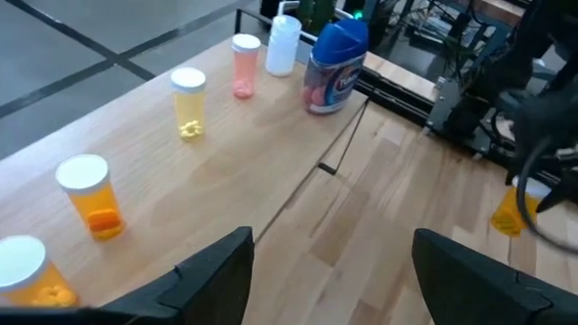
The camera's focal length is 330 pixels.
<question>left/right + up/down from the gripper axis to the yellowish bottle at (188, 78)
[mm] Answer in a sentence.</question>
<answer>It's 109 millimetres to the left and 47 millimetres up.</answer>
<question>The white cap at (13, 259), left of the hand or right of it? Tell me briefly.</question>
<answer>Left, no doubt.</answer>
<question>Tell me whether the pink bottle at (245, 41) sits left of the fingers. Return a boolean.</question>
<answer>true</answer>
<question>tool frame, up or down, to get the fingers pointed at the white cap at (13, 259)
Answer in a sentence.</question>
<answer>To aim directly at the white cap at (13, 259), the end effector must shift, in its own frame, down.</answer>
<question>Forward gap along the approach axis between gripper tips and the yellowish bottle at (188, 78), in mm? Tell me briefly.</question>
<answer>Estimated 185 millimetres.</answer>
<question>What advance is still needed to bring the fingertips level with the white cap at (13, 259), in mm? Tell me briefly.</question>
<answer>About 37 millimetres, forward only.</answer>
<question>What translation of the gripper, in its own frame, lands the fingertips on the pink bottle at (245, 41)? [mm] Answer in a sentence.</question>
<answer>In the end effector's own frame, reaching the pink bottle at (245, 41) takes a move of 75 millimetres to the left, 79 millimetres up and 256 millimetres forward.</answer>
